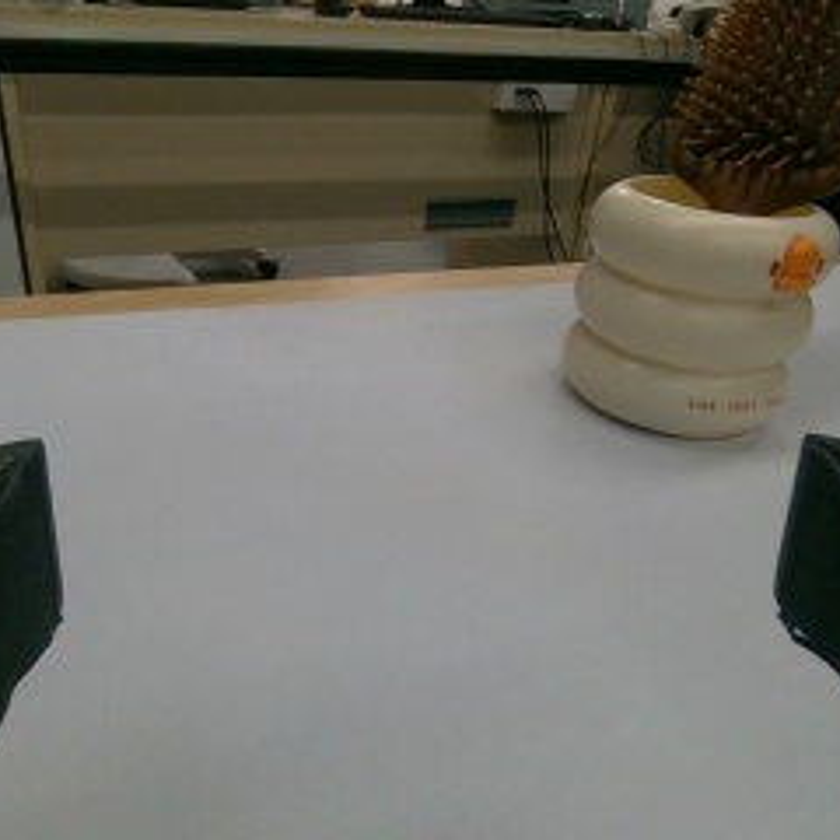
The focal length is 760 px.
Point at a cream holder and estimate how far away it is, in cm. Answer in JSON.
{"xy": [698, 274], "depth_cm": 30.1}
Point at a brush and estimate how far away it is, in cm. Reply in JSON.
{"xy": [785, 99], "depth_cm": 31.4}
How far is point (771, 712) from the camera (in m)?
0.21
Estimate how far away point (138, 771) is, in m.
0.18
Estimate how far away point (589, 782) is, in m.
0.18
